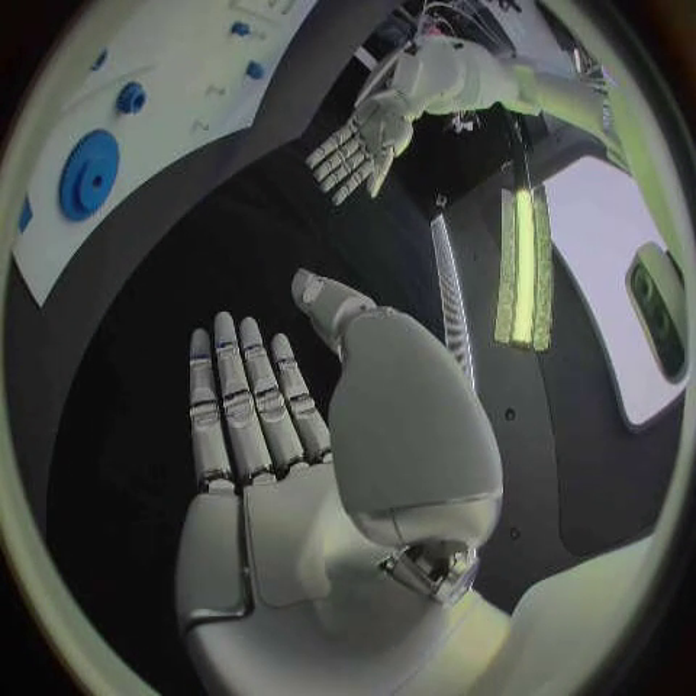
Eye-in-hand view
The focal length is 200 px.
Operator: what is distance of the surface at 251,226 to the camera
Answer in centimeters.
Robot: The surface at 251,226 sits about 72.6 cm away.
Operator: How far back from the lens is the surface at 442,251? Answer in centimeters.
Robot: Roughly 216.2 cm from the viewpoint.
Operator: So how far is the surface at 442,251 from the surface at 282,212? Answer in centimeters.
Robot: I get 208.0 cm.
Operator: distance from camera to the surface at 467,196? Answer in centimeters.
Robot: It's about 220.3 cm away.
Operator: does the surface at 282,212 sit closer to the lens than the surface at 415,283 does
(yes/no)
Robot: yes
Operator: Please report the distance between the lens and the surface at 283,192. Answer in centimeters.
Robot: The depth is 89.5 cm.
